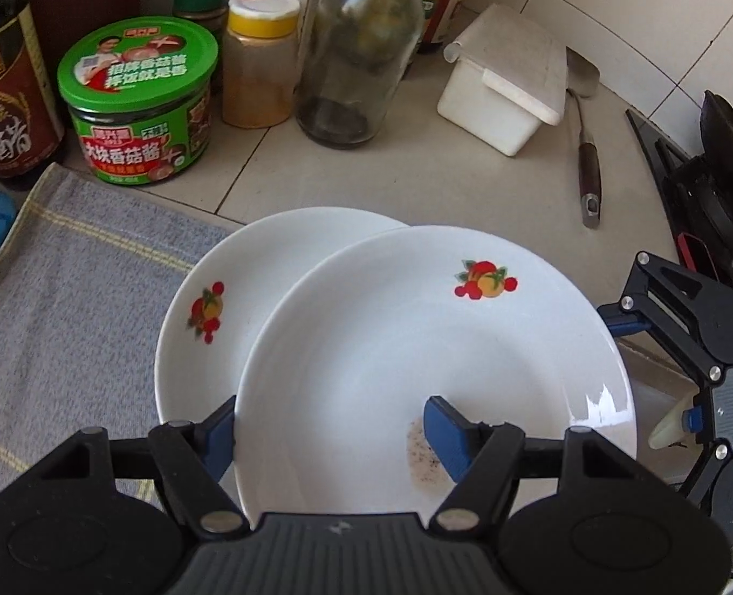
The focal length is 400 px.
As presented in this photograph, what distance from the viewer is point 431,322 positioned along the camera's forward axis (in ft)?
0.577

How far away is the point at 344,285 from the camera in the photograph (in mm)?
159

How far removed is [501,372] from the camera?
0.176m

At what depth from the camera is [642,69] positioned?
52.0 centimetres

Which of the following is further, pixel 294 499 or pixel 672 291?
pixel 672 291

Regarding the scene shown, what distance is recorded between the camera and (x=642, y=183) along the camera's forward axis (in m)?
0.441

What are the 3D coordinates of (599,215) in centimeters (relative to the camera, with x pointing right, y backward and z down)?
(22.4, -33.4, -7.9)

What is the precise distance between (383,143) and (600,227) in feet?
0.765

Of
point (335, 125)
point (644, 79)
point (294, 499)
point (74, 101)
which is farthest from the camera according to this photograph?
point (644, 79)

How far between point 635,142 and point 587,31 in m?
0.217

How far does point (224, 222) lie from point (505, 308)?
0.172 metres

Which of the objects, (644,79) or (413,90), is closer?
(413,90)

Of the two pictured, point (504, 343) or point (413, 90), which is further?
point (413, 90)

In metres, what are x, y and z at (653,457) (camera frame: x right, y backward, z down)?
(0.246, -0.256, 0.132)

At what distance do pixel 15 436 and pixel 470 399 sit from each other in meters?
0.238

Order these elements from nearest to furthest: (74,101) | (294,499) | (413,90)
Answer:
(294,499) → (74,101) → (413,90)

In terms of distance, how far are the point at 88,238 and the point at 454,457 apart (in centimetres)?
23.5

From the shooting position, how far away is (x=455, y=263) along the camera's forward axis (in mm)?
175

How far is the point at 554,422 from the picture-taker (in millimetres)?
169

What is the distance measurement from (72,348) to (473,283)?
0.696 ft

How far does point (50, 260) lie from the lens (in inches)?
7.48

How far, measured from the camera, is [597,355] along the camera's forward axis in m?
0.163

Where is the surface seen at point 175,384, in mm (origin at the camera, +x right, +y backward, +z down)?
(-85, -163, 39)
